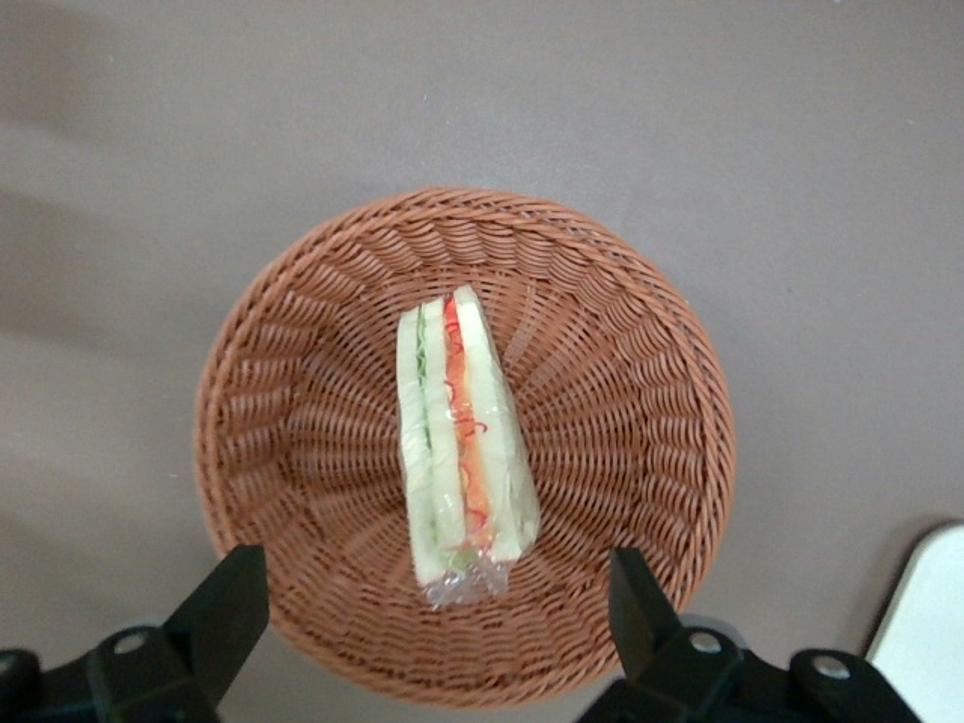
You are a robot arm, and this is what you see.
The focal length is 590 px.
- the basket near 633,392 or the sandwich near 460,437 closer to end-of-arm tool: The sandwich
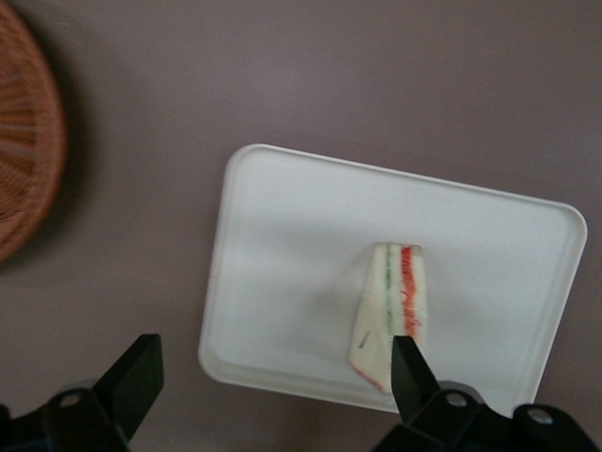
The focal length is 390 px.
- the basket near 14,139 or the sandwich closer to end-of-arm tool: The sandwich
